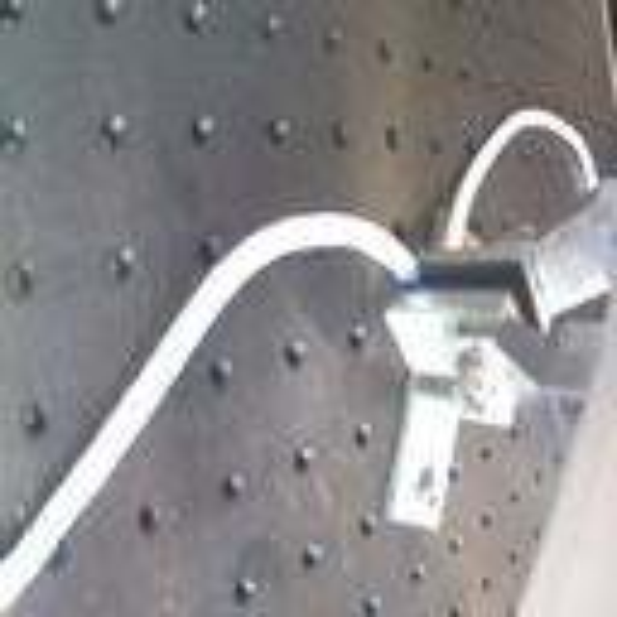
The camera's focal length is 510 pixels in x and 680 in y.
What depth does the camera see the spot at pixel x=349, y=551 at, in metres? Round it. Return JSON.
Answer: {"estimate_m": 0.16}
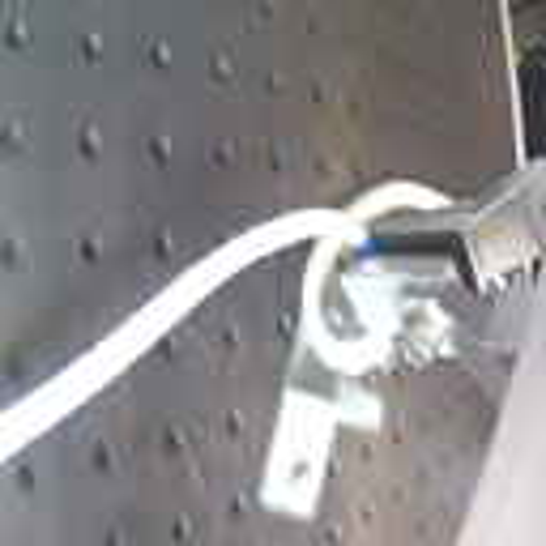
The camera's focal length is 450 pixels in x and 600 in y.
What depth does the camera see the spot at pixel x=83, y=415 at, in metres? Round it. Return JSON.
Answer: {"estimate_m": 0.12}
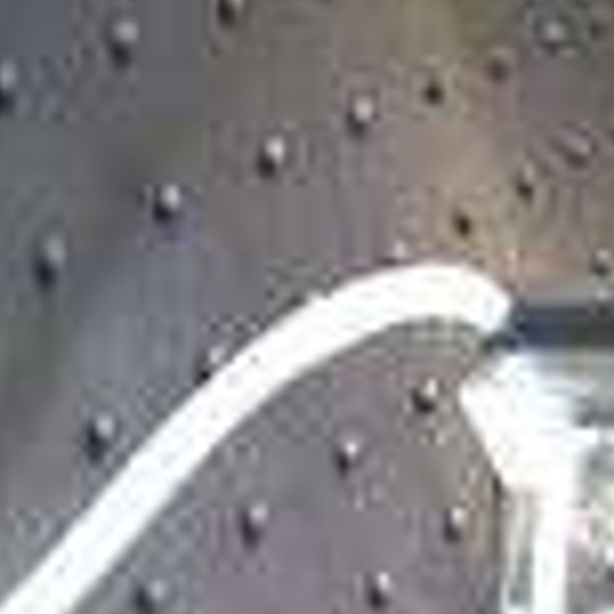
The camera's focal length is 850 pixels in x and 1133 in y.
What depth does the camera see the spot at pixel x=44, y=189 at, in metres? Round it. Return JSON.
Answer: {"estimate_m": 0.14}
